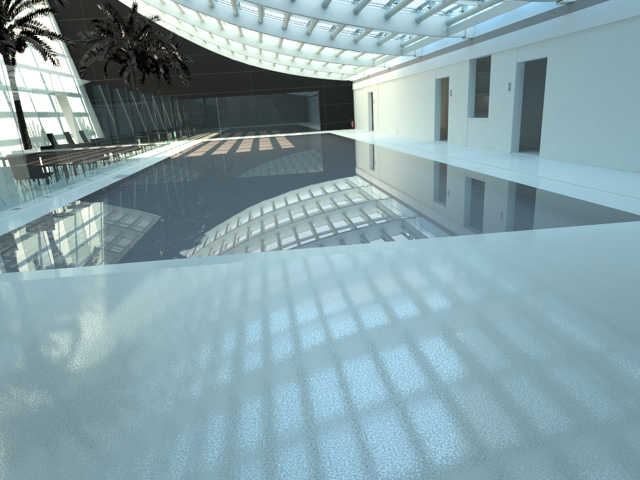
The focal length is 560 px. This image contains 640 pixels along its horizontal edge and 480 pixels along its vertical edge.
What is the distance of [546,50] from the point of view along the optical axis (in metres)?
14.3

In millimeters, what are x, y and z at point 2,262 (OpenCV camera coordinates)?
(-3791, 277, 6825)

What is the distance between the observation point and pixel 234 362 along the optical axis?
3.41 metres

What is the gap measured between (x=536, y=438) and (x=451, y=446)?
0.39 metres

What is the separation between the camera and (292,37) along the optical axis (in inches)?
953

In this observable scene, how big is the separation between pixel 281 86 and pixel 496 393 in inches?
1641

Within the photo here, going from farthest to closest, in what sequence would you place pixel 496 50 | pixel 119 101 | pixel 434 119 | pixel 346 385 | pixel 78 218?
pixel 434 119
pixel 119 101
pixel 496 50
pixel 78 218
pixel 346 385

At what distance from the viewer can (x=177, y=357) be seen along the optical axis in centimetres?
354

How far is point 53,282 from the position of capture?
5.58m

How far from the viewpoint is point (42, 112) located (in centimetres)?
1397

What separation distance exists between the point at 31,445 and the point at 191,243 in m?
4.72

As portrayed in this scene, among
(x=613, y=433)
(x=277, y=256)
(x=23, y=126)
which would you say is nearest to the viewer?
(x=613, y=433)

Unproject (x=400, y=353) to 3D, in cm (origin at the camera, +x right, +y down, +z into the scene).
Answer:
(49, 69, 339)

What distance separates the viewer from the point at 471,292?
4.49 m

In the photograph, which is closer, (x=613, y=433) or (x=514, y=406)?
(x=613, y=433)

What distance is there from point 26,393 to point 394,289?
9.20 feet

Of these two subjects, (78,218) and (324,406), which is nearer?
(324,406)

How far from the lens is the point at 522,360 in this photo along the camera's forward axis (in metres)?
3.20

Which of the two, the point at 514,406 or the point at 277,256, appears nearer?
the point at 514,406

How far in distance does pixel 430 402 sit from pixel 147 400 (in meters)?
1.52

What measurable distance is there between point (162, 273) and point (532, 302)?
3492 millimetres

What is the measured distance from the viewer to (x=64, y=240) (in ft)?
26.2

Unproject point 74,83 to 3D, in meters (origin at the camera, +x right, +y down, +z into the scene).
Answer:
(-6.82, -4.25, 16.78)
